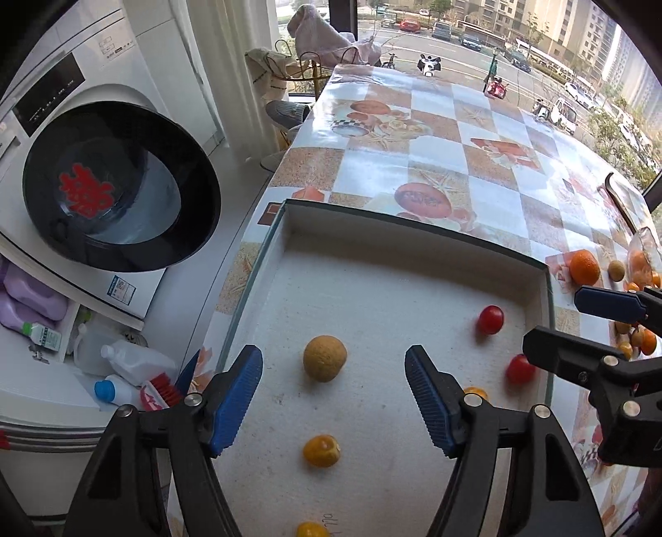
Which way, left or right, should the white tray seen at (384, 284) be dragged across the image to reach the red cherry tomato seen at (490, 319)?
right

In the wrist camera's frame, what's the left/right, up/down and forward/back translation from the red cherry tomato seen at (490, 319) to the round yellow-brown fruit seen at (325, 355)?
left: 0.113m; down: 0.015m; back: 0.011m

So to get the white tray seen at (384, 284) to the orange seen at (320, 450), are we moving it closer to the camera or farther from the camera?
closer

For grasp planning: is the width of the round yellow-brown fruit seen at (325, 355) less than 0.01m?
no

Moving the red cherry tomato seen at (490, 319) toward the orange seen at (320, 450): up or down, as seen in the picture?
down

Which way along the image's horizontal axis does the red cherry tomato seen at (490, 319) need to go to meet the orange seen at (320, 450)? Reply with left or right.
left

